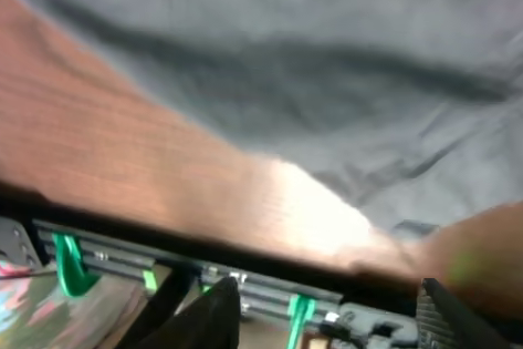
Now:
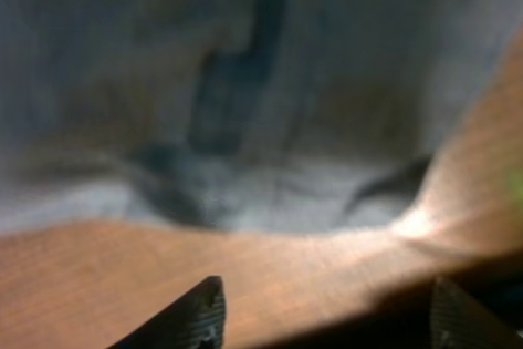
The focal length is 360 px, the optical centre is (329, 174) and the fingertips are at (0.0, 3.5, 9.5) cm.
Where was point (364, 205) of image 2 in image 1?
[401, 228]
